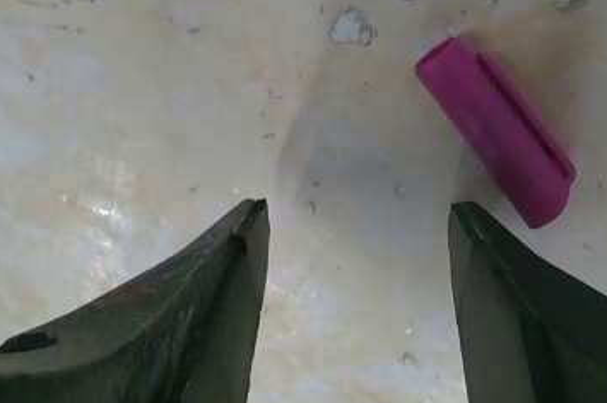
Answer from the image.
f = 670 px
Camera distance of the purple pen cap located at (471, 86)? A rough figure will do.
13 centimeters.
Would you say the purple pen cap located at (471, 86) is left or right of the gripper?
Right.
